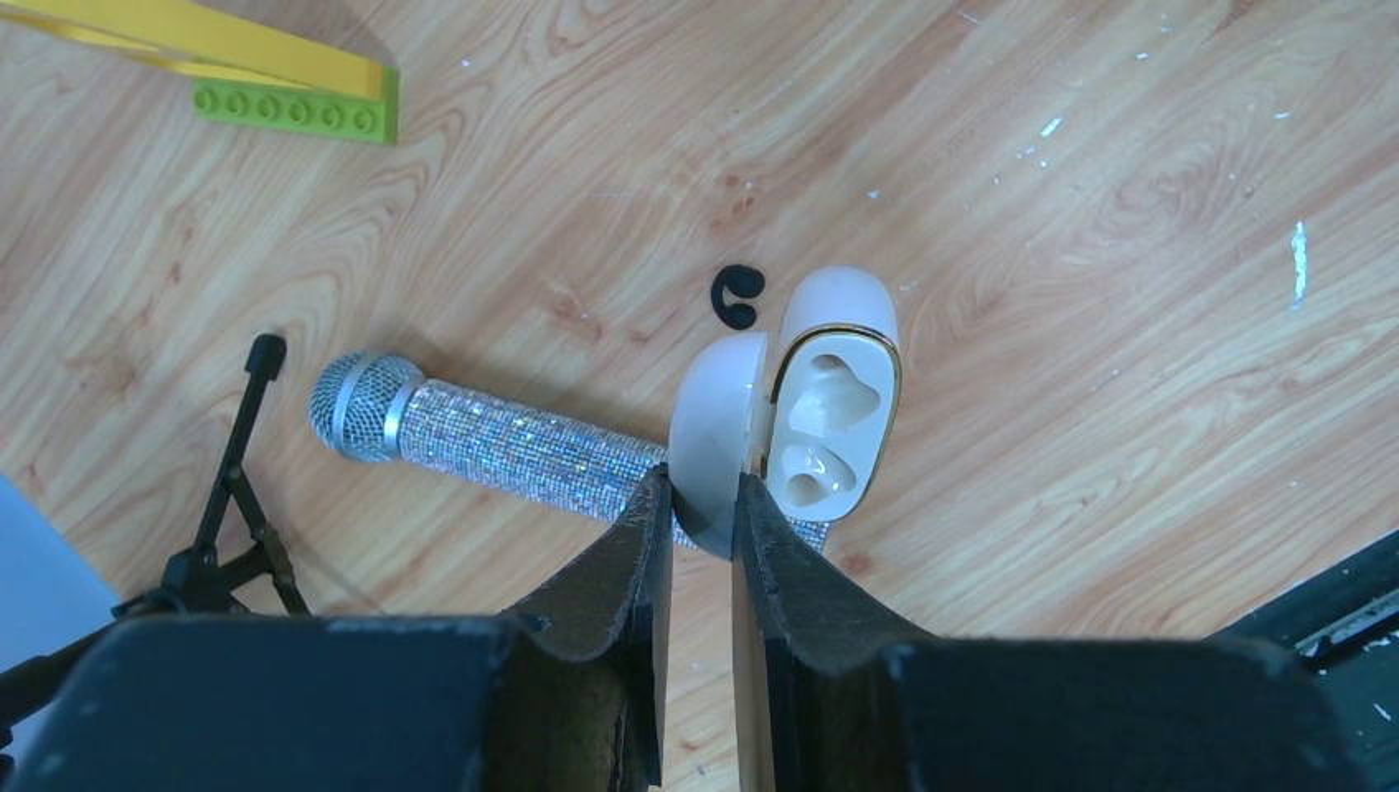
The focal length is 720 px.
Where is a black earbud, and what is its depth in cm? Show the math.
Pixel: (741, 279)
Endpoints: (727, 325), (743, 264)
Apparent span = √((743 - 727)² + (325 - 264)²) = 63 px
Real span ≈ 2.6 cm
Distance from the camera = focal length · real span / apparent span = 720 · 2.6 / 63 = 29.7 cm
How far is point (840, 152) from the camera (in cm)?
28.8
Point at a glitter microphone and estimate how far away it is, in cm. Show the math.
Pixel: (391, 413)
Endpoints: (474, 482), (495, 397)
Apparent span = √((495 - 474)² + (482 - 397)²) = 88 px
Real span ≈ 3.7 cm
Distance from the camera = focal length · real span / apparent span = 720 · 3.7 / 88 = 30.3 cm
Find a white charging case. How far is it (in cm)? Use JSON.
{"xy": [804, 436], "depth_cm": 13.9}
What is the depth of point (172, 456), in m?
0.38
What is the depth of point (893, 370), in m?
0.13
